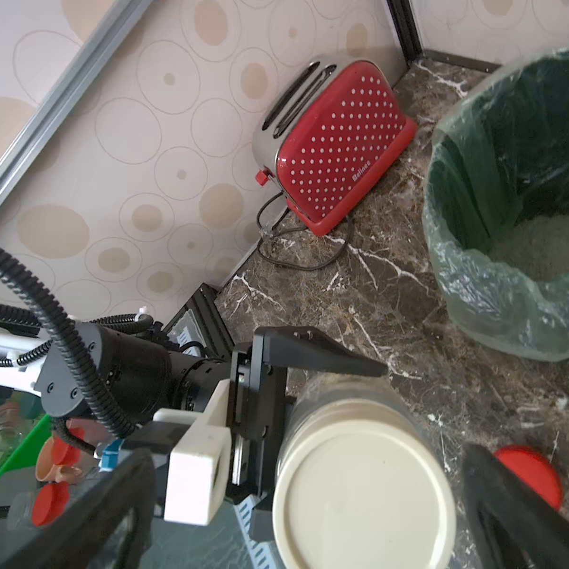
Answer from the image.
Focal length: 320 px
<question>Measure the sideways offset of the beige lid from the jaws. [cm] Answer in JSON. Use signs: + is right.</question>
<answer>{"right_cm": 2.5}</answer>
<question>What depth does the camera see the beige lid at (cm)? Answer in JSON.</question>
<answer>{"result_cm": 14.3}</answer>
<question>Gripper vs the beige lid in the camera picture: move up or move down to point straight at it? Answer in JSON.</question>
<answer>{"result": "down"}</answer>
